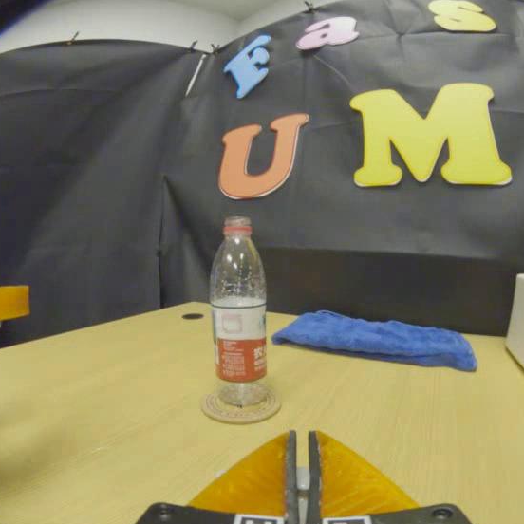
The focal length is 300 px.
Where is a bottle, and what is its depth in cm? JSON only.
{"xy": [239, 279], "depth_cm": 27.4}
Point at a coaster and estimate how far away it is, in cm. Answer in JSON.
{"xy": [231, 415], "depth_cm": 29.7}
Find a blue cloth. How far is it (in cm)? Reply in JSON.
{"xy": [391, 341], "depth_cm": 51.1}
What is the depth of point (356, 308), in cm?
70.8
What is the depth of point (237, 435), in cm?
26.7
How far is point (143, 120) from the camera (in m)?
0.839
